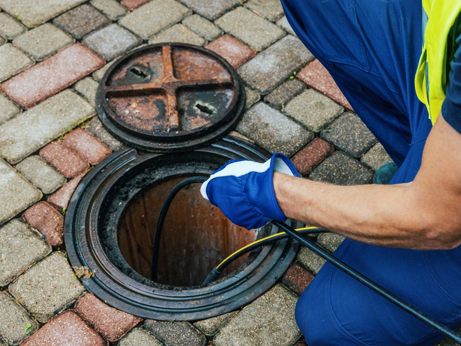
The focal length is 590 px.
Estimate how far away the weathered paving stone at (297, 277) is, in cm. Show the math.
Endpoints: (305, 268), (290, 289)
True size ≈ 10.7 cm
Size in pixels = √((305 - 290)² + (289 - 268)²) = 26 px
Distance from the camera = focal length · true size / size in pixels = 590 · 10.7 / 26 = 242.8 cm
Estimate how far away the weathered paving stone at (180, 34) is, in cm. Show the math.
Endpoints: (148, 41), (205, 42)
True size ≈ 31.5 cm
Size in pixels = √((205 - 148)² + (42 - 41)²) = 57 px
Distance from the camera = focal length · true size / size in pixels = 590 · 31.5 / 57 = 326.1 cm
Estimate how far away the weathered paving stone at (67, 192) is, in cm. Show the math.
Endpoints: (48, 202), (86, 171)
True size ≈ 21.5 cm
Size in pixels = √((86 - 48)² + (202 - 171)²) = 49 px
Distance from the camera = focal length · true size / size in pixels = 590 · 21.5 / 49 = 258.9 cm
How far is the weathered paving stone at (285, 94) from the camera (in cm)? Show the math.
Endpoints: (269, 105), (300, 80)
True size ≈ 20.5 cm
Size in pixels = √((300 - 269)² + (105 - 80)²) = 40 px
Distance from the camera = focal length · true size / size in pixels = 590 · 20.5 / 40 = 302.4 cm
